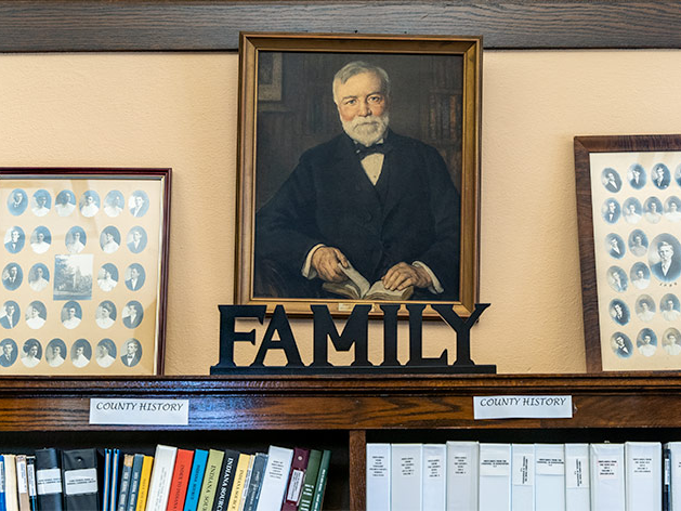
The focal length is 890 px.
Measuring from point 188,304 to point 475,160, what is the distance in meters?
0.83

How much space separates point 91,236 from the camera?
2292 millimetres

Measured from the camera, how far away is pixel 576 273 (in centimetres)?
231

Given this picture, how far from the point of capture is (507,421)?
185cm

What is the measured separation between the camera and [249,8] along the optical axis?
7.94ft

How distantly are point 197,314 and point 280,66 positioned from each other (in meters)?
0.68

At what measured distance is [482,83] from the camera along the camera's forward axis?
2344 millimetres

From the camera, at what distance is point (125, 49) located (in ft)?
7.89

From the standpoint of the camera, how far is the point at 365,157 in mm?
2328

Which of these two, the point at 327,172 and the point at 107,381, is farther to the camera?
the point at 327,172

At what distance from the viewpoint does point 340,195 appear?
7.58 ft

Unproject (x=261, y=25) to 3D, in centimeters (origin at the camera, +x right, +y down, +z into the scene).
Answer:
(-21, -62, 241)

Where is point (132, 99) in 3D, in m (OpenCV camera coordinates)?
(-0.56, -0.42, 2.39)

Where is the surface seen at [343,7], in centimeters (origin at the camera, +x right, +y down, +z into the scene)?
(1, -67, 242)

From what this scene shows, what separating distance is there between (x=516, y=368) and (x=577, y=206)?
0.45 meters

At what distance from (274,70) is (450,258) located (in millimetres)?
674

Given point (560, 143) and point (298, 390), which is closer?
point (298, 390)

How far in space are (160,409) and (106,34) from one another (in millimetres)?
1112

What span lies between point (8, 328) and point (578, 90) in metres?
1.60

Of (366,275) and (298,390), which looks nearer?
(298,390)

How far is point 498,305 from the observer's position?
90.3 inches
